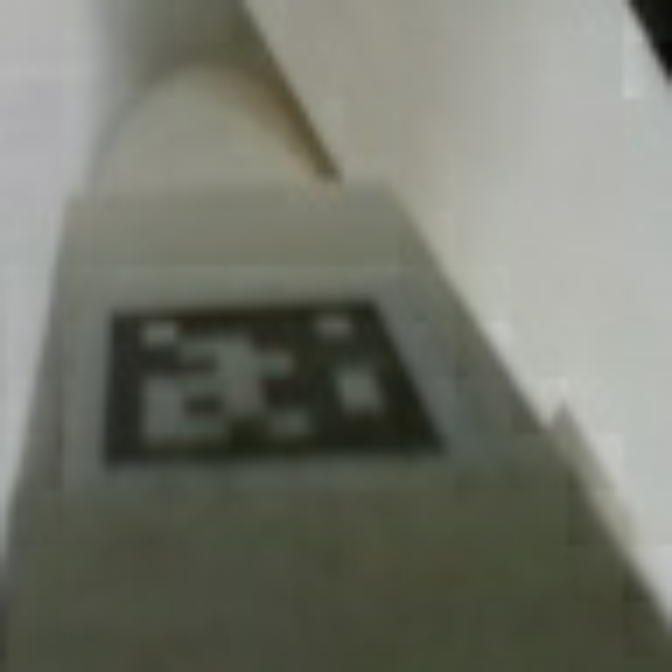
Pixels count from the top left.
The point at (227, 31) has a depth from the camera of 5 in.
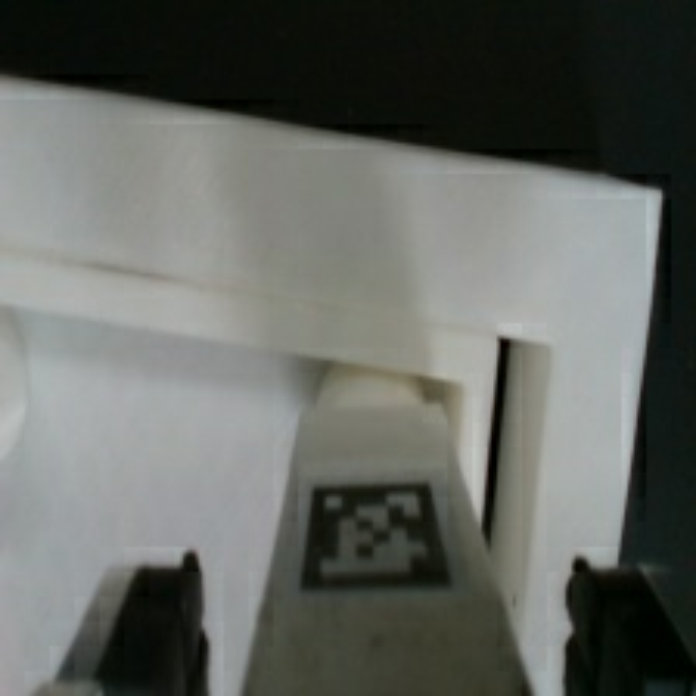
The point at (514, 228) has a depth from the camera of 4 in.
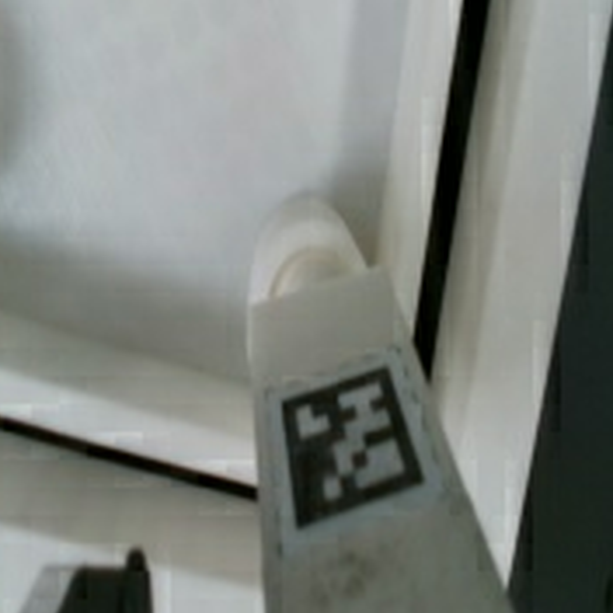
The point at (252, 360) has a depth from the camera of 4 in.
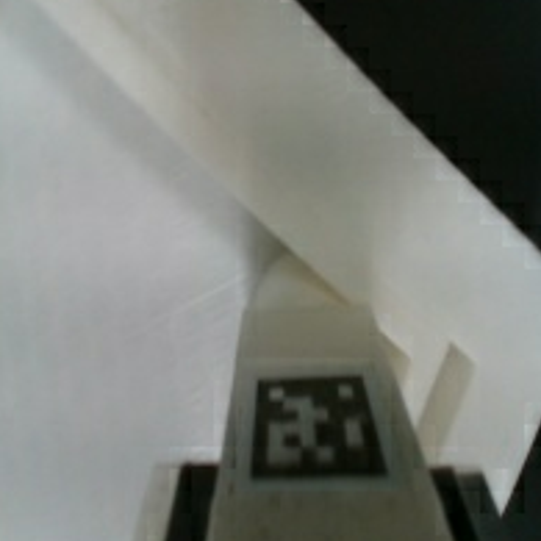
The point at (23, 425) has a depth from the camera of 6 in.
